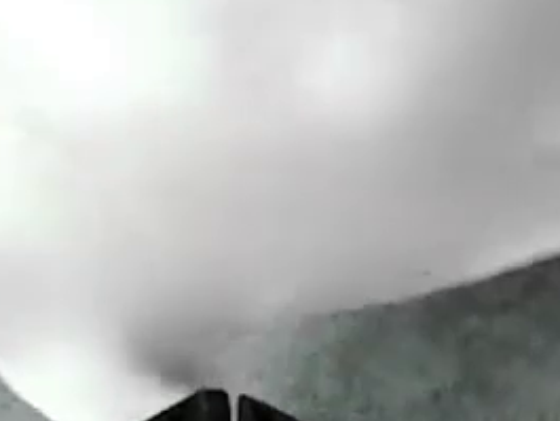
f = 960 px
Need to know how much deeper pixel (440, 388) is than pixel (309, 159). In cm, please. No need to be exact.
6 centimetres more distance.
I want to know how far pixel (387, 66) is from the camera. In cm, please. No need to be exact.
Its depth is about 14 centimetres.
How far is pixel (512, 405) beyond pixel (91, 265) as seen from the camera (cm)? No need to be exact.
Depth difference is 7 centimetres.
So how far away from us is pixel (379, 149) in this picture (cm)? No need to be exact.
15 centimetres.
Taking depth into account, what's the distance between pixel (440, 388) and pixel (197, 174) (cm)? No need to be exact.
The distance is about 9 centimetres.
